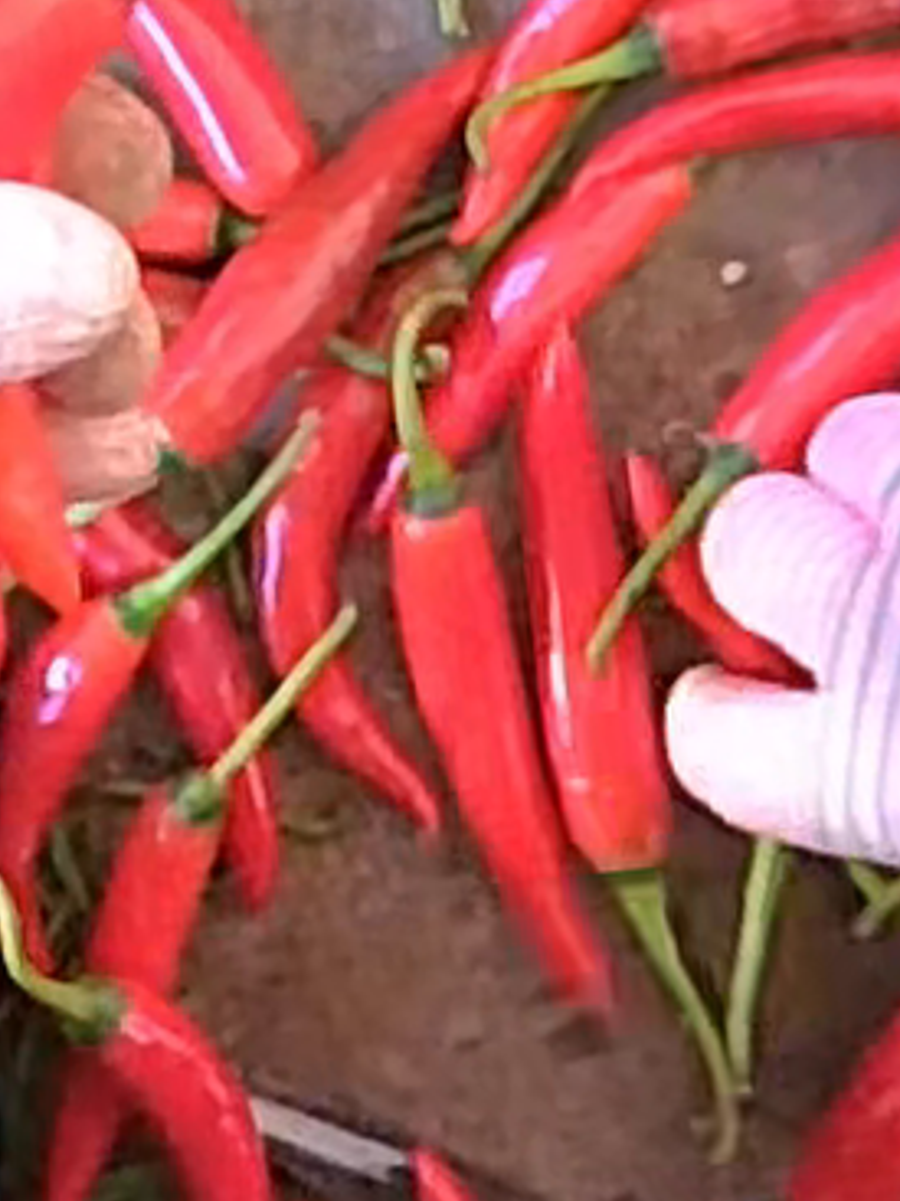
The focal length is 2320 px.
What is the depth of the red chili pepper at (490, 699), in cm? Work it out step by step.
Edges: (404, 315), (586, 1014)
Physical span ≈ 12.8 cm
Span in the image = √((586 - 404)² + (1014 - 315)²) = 722 px
Distance = focal length × physical span / span in the image = 2320 × 12.8 / 722 = 41.1 cm
